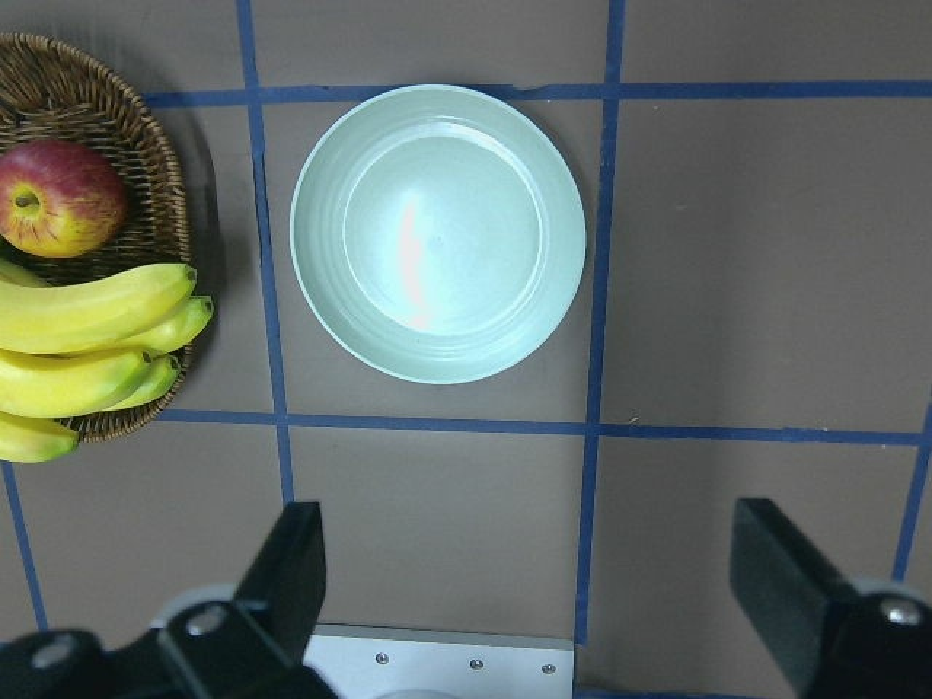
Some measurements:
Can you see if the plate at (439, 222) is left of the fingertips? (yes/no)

Yes.

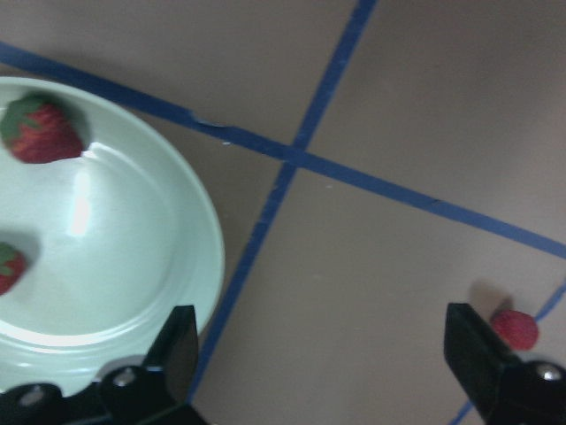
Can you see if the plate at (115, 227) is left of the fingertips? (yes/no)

Yes.

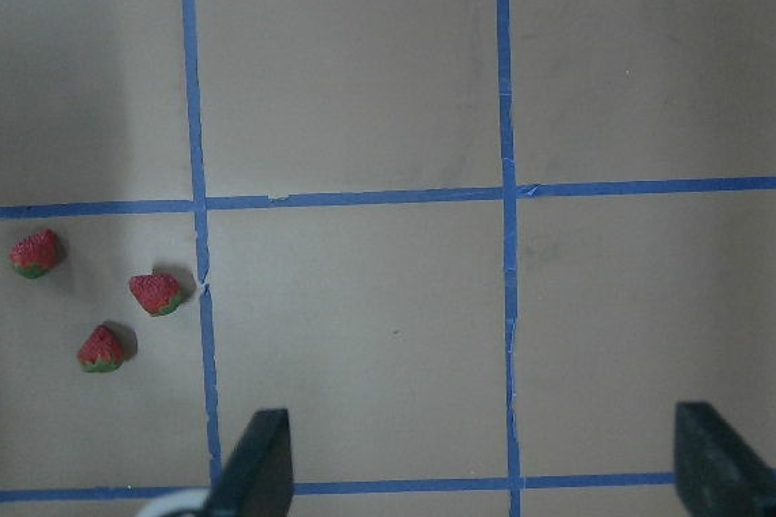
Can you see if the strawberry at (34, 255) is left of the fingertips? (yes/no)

Yes.

